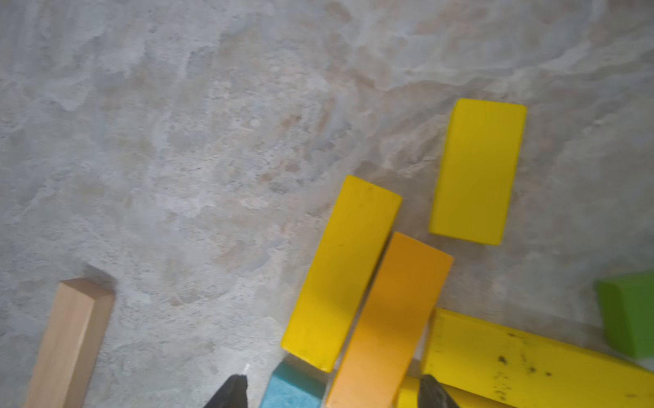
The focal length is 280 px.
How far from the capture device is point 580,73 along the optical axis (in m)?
0.14

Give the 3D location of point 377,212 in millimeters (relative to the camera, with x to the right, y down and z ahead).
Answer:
(25, 4, 139)

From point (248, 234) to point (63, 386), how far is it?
148 mm

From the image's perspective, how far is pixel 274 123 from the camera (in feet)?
0.56

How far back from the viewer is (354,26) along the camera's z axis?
0.17 metres

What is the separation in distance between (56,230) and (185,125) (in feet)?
0.39

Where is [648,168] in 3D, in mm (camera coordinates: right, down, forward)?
(150, -15, 130)

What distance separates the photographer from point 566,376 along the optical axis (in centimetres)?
11.7

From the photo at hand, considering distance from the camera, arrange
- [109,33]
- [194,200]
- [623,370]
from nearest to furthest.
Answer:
1. [623,370]
2. [194,200]
3. [109,33]

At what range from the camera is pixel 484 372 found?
12.3cm

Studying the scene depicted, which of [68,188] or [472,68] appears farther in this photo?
[68,188]

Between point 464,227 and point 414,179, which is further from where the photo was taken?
point 414,179

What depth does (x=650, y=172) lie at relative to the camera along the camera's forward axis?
130 mm

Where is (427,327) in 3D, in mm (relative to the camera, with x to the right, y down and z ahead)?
(52, 60, 139)

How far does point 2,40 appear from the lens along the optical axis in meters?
0.22

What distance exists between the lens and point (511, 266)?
0.451ft

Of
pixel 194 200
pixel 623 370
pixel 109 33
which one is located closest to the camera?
pixel 623 370

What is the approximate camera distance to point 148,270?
17.8cm

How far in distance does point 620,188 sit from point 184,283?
9.39 inches

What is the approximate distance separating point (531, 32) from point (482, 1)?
0.095 ft

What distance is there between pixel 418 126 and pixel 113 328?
22.6 cm

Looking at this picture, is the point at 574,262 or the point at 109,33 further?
the point at 109,33

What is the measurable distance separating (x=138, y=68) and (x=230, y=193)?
0.343 feet
